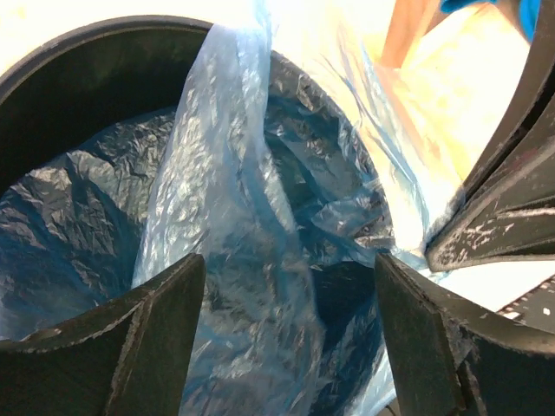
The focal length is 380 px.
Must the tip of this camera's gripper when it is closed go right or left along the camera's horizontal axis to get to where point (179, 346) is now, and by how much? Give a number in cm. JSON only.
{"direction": "left", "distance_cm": 3.5}

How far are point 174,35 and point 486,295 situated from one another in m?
0.377

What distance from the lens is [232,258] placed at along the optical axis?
15.0 centimetres

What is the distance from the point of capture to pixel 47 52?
16.8cm

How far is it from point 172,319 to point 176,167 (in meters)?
0.069

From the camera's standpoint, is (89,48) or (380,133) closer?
(380,133)

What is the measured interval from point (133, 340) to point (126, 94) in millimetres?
168

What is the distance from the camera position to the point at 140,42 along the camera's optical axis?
0.175 metres

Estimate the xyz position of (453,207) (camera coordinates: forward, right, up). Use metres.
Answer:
(0.155, 0.074, 0.000)

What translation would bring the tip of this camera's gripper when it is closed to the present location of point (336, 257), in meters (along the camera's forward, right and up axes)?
(0.006, 0.019, -0.001)

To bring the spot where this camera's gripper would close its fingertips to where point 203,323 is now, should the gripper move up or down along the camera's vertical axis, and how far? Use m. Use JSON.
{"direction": "down", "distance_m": 0.028}

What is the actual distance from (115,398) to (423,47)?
0.413 metres

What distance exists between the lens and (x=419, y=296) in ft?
0.318

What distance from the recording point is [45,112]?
7.63 inches

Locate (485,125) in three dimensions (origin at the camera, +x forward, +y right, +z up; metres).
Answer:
(0.378, 0.215, 0.086)

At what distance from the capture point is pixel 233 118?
0.471 feet

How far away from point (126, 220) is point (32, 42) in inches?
15.12

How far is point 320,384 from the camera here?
15.8cm

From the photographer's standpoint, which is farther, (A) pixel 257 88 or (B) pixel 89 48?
(B) pixel 89 48

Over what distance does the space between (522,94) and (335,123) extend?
0.249ft

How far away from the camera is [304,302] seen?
13.7 cm

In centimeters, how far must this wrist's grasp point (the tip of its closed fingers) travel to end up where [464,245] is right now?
7.3

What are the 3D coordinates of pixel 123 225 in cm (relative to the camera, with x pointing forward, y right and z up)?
(22.6, -9.2, -1.1)

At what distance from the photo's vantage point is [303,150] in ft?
0.518

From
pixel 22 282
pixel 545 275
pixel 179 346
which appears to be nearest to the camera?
pixel 179 346

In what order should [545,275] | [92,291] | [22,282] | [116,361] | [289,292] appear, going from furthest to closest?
[545,275] → [92,291] → [22,282] → [289,292] → [116,361]

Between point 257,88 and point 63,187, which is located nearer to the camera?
point 257,88
